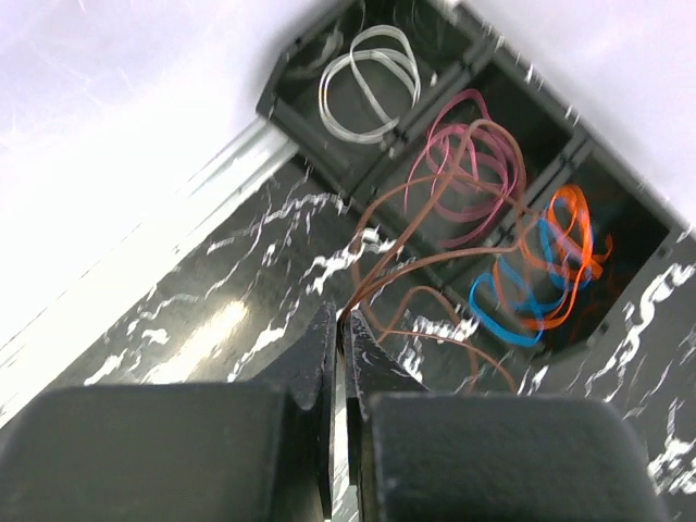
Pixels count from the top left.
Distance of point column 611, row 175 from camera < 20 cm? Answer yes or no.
No

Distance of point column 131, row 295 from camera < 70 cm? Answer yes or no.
Yes

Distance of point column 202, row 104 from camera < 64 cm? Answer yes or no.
Yes

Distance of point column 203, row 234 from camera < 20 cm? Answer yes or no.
No

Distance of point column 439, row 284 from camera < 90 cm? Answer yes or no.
Yes

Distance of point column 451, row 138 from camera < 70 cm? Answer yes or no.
Yes

